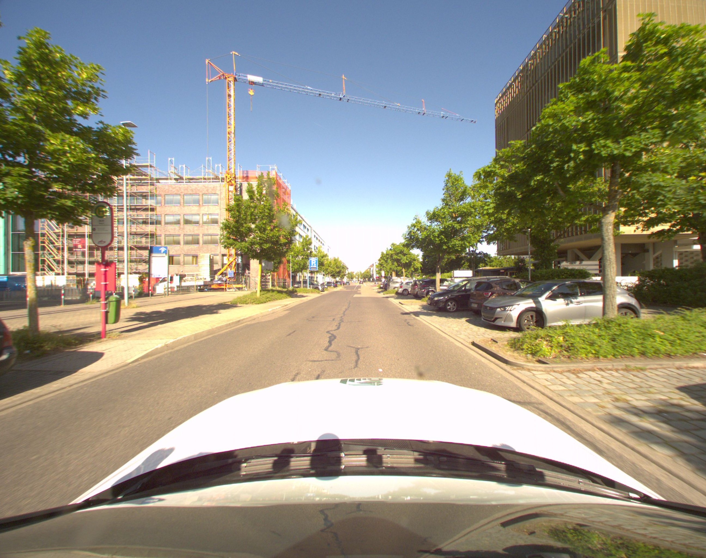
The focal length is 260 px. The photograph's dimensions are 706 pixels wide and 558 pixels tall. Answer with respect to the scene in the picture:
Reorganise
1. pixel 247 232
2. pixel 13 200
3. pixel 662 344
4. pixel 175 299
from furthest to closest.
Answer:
1. pixel 175 299
2. pixel 247 232
3. pixel 13 200
4. pixel 662 344

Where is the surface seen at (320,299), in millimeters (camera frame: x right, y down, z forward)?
(-3088, 1811, 21875)

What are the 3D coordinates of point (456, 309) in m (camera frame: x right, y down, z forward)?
(4.60, 1.46, 12.31)

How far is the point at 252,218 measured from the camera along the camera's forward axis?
17.6m

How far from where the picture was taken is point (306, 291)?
103 feet

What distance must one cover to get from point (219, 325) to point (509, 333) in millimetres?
8746

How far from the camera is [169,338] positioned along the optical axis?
657cm

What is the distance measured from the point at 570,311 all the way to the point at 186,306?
1717 centimetres

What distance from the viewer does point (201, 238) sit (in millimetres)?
41218

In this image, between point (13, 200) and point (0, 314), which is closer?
point (0, 314)

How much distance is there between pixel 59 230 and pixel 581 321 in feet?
197

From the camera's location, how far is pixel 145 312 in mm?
11996

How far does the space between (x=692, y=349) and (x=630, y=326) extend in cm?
90

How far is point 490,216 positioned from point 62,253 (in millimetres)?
57393

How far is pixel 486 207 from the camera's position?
254 inches

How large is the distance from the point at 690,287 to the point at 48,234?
65.5 meters

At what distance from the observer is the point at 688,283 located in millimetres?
10002

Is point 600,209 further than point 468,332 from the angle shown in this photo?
No

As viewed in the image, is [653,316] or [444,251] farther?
[444,251]

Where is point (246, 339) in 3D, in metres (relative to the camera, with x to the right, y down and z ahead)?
(-2.99, 1.64, 7.10)

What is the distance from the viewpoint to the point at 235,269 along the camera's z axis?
3761 cm

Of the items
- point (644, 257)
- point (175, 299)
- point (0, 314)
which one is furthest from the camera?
point (644, 257)

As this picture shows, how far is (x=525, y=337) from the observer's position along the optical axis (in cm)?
538
